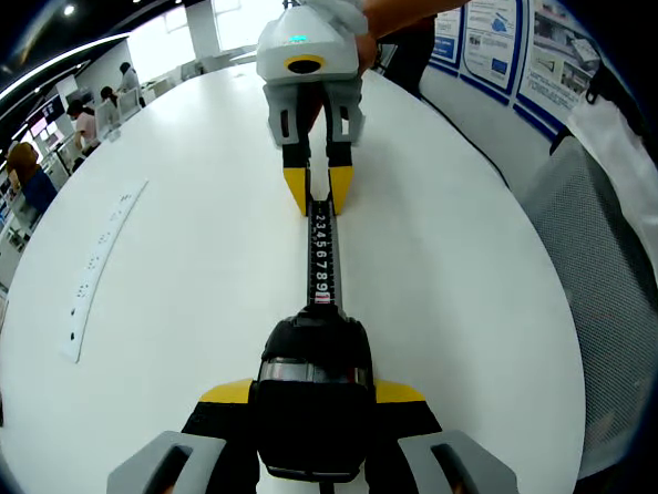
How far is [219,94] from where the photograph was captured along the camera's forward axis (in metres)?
0.603

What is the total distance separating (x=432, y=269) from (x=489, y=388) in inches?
4.51

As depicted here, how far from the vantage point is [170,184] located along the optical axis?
28.0cm

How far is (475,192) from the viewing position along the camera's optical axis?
265mm

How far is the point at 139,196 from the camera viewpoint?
271 mm

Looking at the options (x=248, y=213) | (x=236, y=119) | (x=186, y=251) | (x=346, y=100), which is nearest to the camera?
(x=346, y=100)

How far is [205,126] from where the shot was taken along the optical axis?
1.339 feet

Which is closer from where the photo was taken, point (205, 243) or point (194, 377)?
point (194, 377)

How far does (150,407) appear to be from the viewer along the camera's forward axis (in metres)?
0.112

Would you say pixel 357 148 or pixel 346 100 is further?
pixel 357 148

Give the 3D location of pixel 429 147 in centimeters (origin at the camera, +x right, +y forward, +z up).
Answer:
(16.0, 32.9, 16.2)

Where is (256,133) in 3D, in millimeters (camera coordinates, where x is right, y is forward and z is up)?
(-121, 355, 196)

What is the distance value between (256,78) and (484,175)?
0.874 m

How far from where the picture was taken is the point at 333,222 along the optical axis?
0.711 ft

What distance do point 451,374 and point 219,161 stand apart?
0.373 meters

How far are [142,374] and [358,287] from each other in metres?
0.200

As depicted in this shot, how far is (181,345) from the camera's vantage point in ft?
0.485

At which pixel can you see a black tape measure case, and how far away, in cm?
[315,369], 7.3 cm
